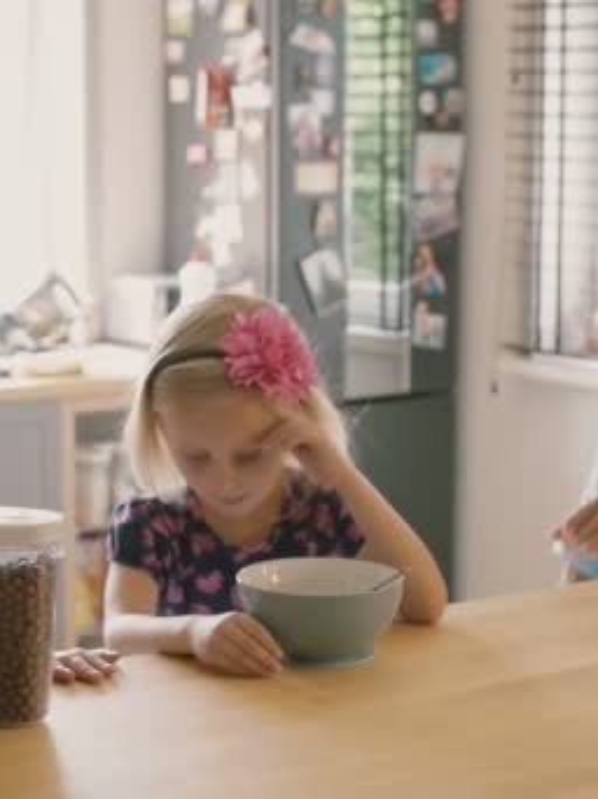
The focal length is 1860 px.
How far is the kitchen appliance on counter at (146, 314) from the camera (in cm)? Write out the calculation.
Edges: (104, 306), (178, 306)
Actual size ≈ 17.7 cm
Size in pixels = 178 - 104 = 74 px
Depth = focal length * actual size / size in pixels = 1860 * 17.7 / 74 = 444.9 cm
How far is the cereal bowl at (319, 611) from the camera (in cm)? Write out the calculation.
Edges: (236, 592), (402, 592)
Actual size ≈ 16.4 cm
Size in pixels = 402 - 236 = 166 px
Depth = focal length * actual size / size in pixels = 1860 * 16.4 / 166 = 183.8 cm
